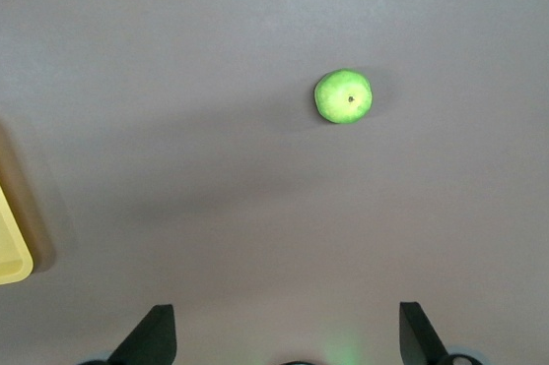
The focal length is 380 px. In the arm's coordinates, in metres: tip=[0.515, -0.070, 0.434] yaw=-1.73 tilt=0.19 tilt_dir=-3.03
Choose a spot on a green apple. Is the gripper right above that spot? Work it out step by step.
Green apple: pixel (344, 91)
Where the gripper would land: (287, 127)
Gap right in the picture ≈ 0.078 m
Gap up in the picture ≈ 0.059 m
Picture right, in the arm's axes = (cos(yaw), sin(yaw)) = (cos(-1.73), sin(-1.73)) = (-0.159, -0.987)
Picture up, in the arm's axes = (-sin(yaw), cos(yaw)) = (0.987, -0.159)
Move = gap right * picture right + gap up * picture up = 0.078 * (-0.159, -0.987) + 0.059 * (0.987, -0.159) = (0.046, -0.086) m
Goal = tip + move = (0.515, -0.070) + (0.046, -0.086) = (0.561, -0.156) m
Distance to move = sqrt(0.046^2 + (-0.086)^2) = 0.098 m
Lined up (within 0.02 m)? 0.098 >= 0.02, so no
